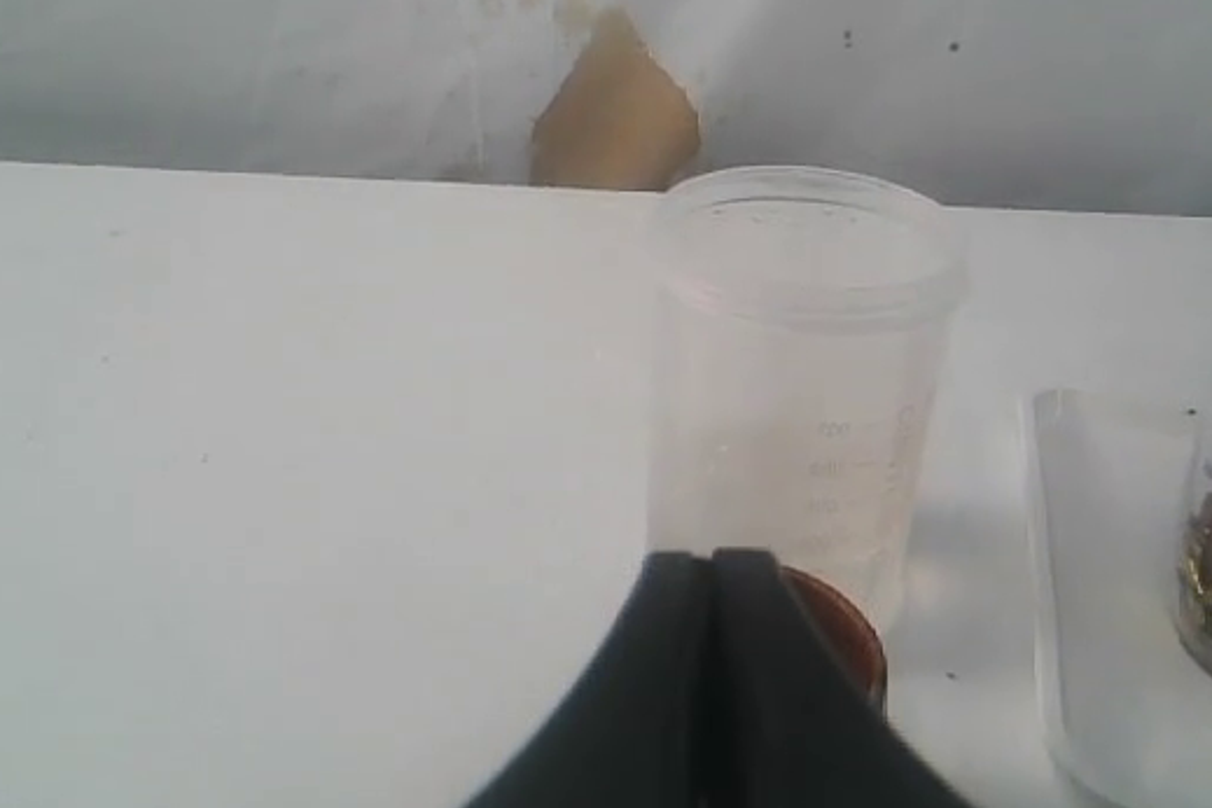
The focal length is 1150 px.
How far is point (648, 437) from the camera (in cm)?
49.4
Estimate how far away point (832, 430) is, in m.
0.336
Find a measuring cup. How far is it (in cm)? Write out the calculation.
Location: (811, 283)
Endpoints: (653, 360), (931, 414)
Size in the image = √((931 − 653)² + (414 − 360)²) = 283 px
True size ≈ 8.8 cm
Distance from the camera = focal length × true size / size in the image = 1150 × 8.8 / 283 = 35.8 cm
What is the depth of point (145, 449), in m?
0.467
